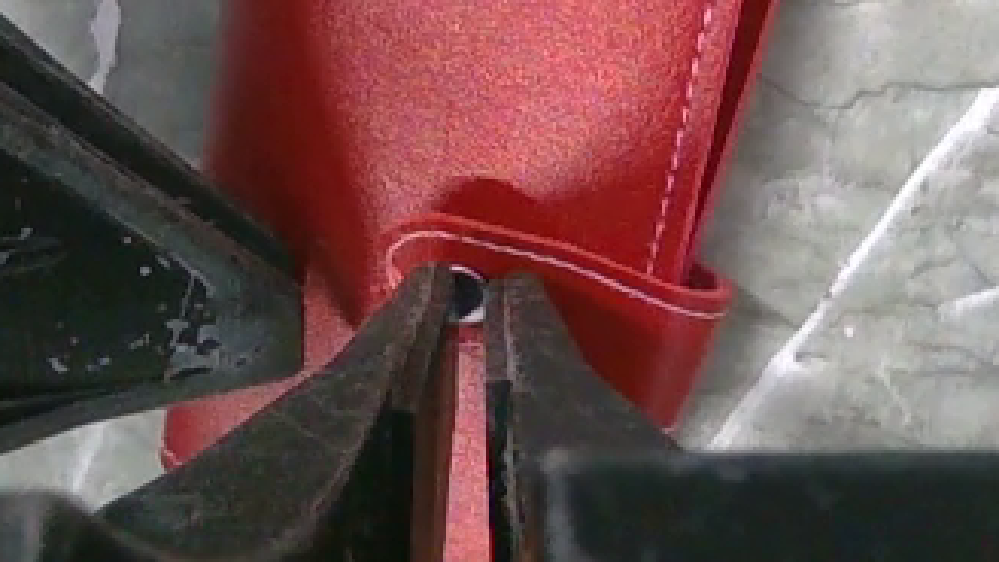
Only counting the approach direction, the red card holder at column 490, row 68 is forward of the fingertip plane by 2.0 centimeters.
